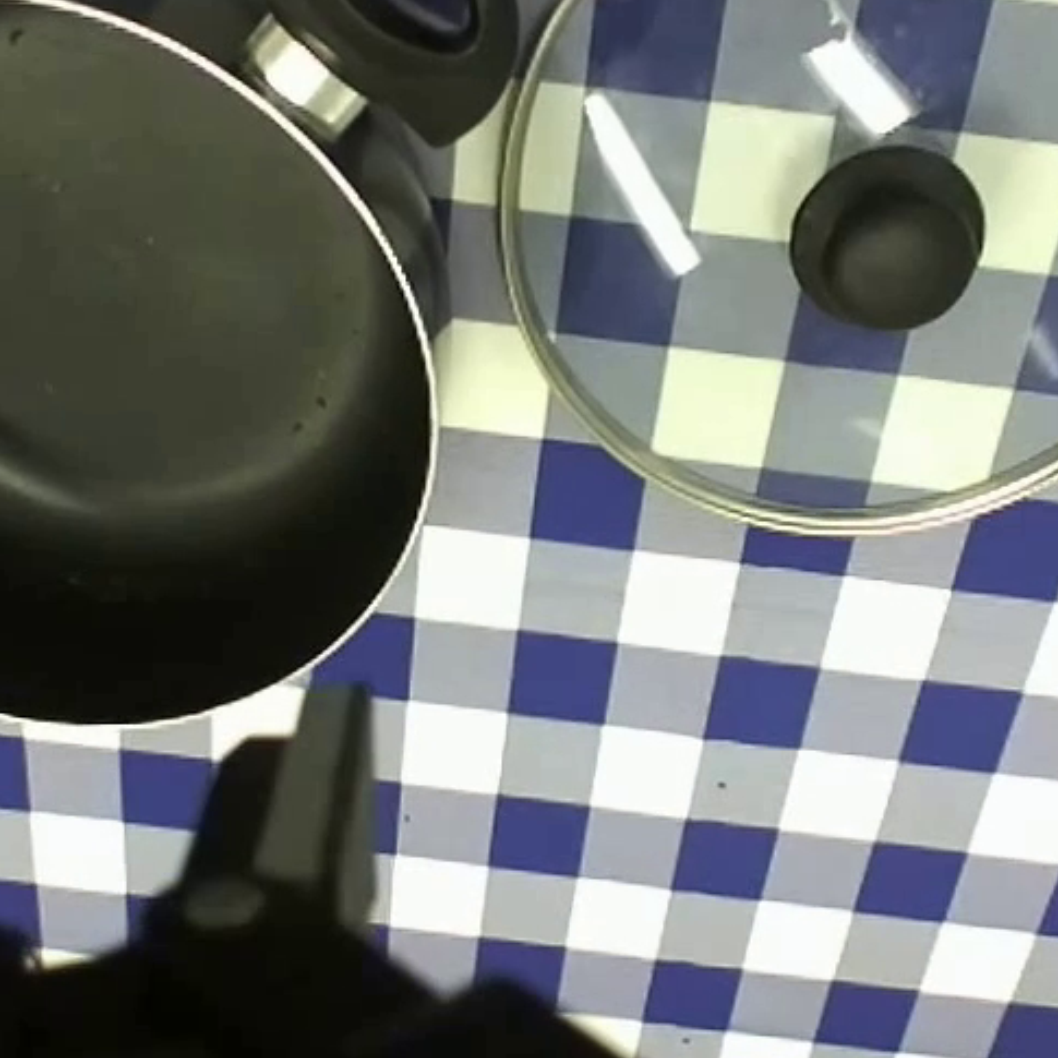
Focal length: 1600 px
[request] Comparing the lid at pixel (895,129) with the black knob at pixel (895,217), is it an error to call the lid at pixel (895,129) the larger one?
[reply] No.
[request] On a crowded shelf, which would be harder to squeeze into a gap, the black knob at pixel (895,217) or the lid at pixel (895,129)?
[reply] The lid.
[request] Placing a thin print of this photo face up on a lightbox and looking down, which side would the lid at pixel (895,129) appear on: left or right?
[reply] Right.
